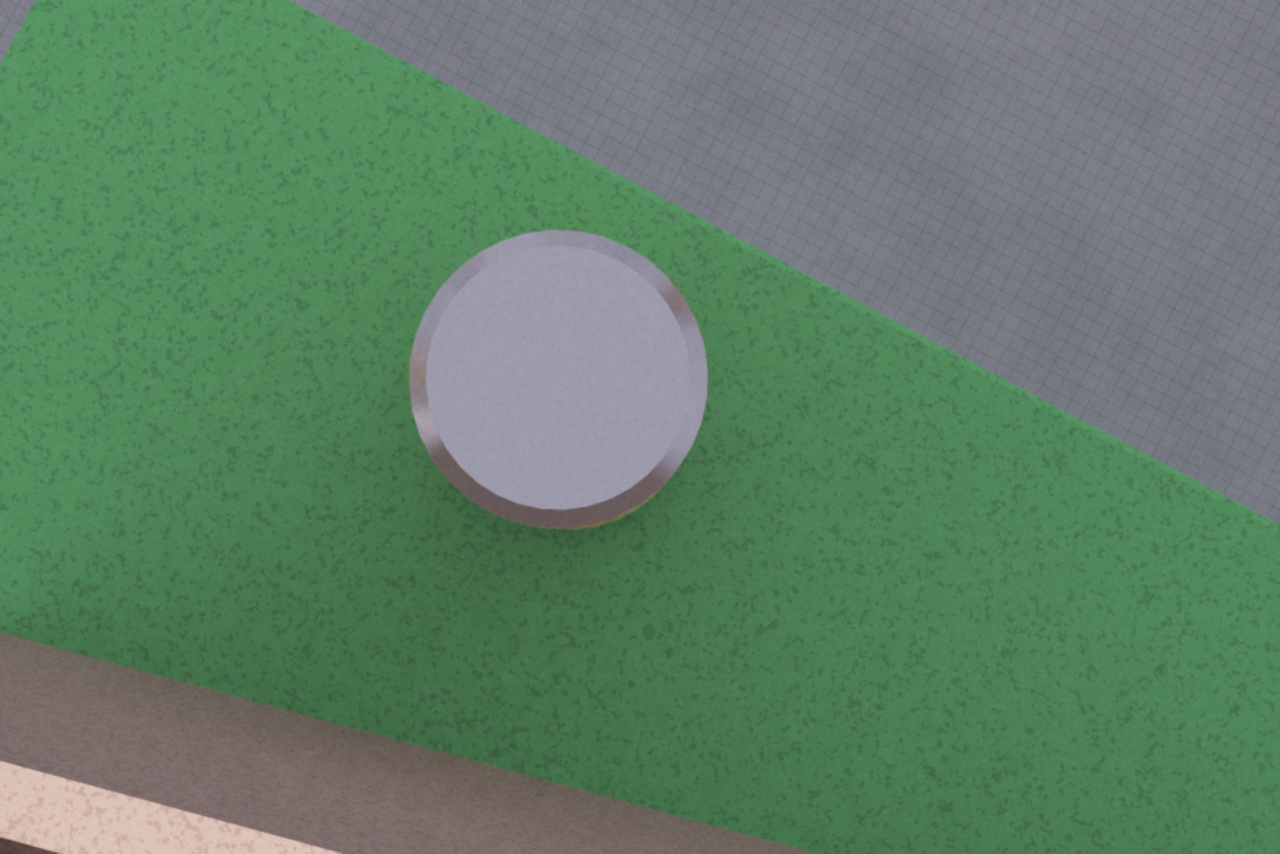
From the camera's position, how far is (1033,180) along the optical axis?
1335 millimetres

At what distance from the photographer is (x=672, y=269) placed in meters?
0.680

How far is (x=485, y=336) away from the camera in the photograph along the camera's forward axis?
55.6 centimetres

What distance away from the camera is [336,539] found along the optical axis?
676 millimetres

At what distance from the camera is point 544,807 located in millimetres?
610

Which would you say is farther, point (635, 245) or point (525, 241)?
point (635, 245)

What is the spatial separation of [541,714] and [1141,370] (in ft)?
2.378

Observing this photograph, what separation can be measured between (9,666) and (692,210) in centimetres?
77.0

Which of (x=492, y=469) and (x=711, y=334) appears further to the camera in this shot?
(x=711, y=334)

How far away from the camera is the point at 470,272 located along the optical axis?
0.558 m

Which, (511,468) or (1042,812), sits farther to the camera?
(1042,812)

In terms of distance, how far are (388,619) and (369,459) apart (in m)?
0.043

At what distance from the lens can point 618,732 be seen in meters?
0.675

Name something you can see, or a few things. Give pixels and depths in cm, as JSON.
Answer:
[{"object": "can", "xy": [558, 379], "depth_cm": 55.6}]

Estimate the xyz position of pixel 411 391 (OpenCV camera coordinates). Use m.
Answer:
(-0.050, -0.008, 0.559)

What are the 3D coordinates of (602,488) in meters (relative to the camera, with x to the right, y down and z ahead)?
(-0.008, 0.013, 0.555)

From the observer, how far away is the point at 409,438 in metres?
0.677
